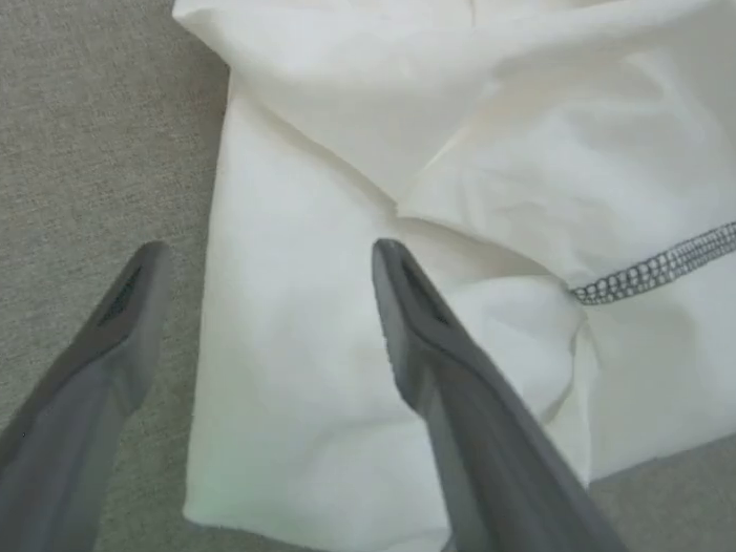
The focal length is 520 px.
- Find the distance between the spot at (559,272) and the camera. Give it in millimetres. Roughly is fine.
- About 160 mm.
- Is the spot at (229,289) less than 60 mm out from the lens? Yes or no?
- No.
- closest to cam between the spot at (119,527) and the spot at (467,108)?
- The spot at (119,527).
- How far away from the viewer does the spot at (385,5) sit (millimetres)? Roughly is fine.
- About 157 mm.
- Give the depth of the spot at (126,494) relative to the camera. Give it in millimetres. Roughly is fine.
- About 123 mm.
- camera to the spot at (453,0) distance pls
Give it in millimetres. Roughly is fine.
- About 168 mm.
